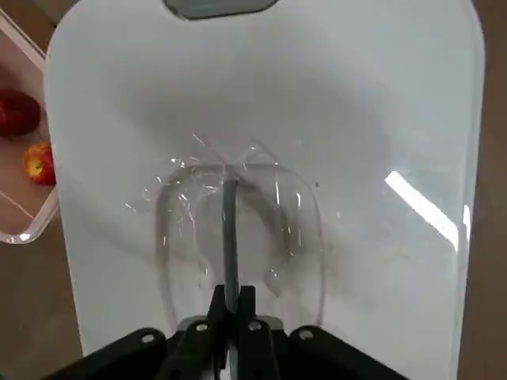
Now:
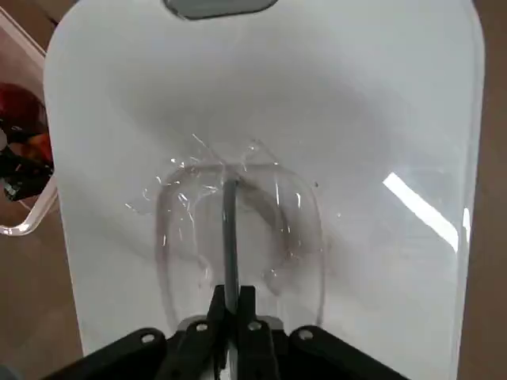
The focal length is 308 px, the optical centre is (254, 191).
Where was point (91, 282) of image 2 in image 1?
[101, 300]
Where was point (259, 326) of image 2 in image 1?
on the gripper
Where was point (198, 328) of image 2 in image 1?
on the gripper
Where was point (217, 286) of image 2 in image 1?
on the gripper
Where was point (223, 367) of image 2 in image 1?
on the gripper
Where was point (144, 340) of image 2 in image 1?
on the gripper
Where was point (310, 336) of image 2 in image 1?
on the gripper
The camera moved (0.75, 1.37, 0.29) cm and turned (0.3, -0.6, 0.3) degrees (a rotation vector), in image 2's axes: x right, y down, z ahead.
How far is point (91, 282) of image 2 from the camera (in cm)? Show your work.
Match in image 1: (101, 300)
Lens distortion: small
With the camera's turn undone = (101, 300) rotated by (-0.3, 0.6, -0.3) degrees = (105, 302)
Parallax in y = 302 - 282 = 20 px
Pixels from centre = 302 - 191 = 111 px
Depth = (focal length * move down - pixels from centre * move ahead) / parallax = (308 * 1.37 - 111 * 0.29) / 20 = (421.96 - 32.19) / 20 = 389.77 / 20 = 19.5 cm
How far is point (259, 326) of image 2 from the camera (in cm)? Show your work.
Match in image 1: it moves with the camera, so can't triangulate
Depth by eye ≈ 10.7 cm
